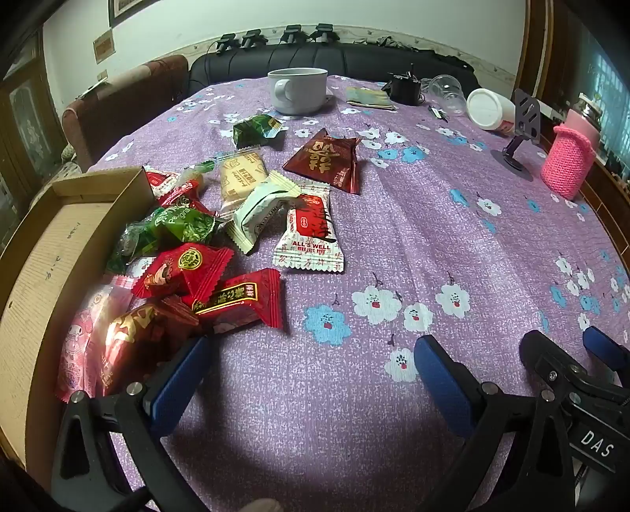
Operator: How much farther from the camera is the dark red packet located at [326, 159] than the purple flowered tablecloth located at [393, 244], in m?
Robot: 0.025
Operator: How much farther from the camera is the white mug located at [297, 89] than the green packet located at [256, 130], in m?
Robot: 0.041
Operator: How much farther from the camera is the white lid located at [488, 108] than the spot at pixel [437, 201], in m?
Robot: 0.105
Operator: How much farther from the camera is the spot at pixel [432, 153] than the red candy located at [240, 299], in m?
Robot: 0.119
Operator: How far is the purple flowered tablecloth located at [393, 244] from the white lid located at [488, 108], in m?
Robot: 0.409
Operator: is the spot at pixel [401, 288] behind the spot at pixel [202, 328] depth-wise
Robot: yes
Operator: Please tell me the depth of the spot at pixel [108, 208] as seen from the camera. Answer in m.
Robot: 0.178
